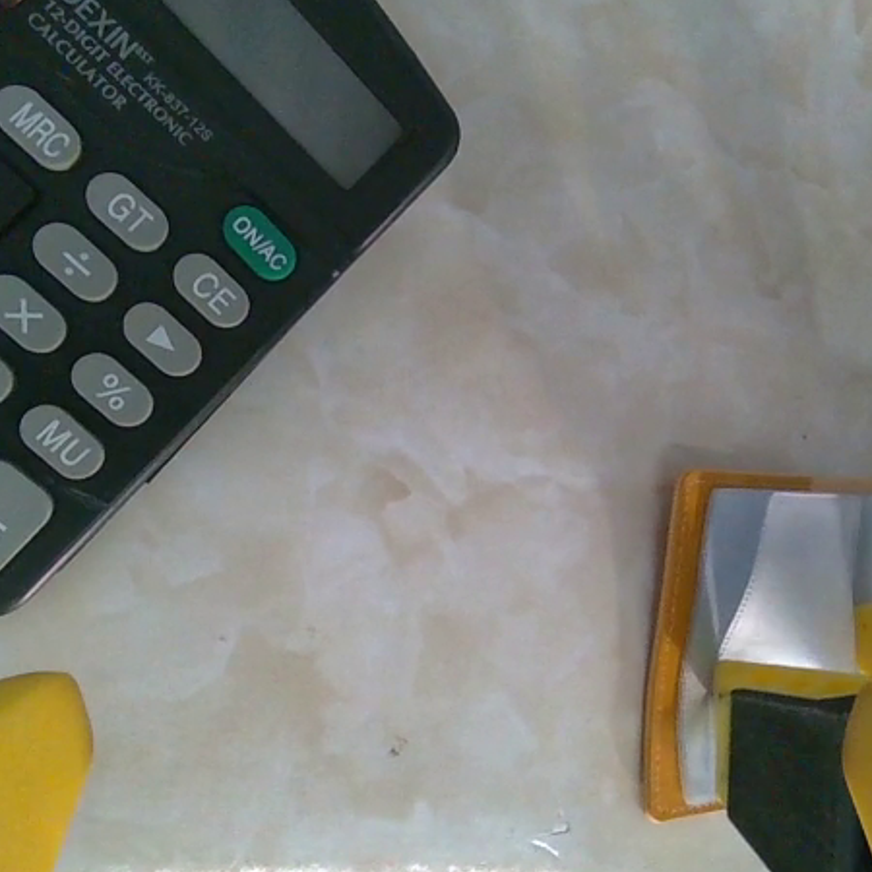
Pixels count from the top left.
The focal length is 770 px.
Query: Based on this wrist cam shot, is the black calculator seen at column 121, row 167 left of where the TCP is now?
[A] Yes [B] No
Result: [A] Yes
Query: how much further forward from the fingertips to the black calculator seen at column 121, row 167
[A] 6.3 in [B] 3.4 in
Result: [B] 3.4 in
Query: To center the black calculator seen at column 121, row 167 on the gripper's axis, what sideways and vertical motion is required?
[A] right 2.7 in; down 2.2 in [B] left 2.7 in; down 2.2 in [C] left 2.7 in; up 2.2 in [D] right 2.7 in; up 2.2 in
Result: [C] left 2.7 in; up 2.2 in
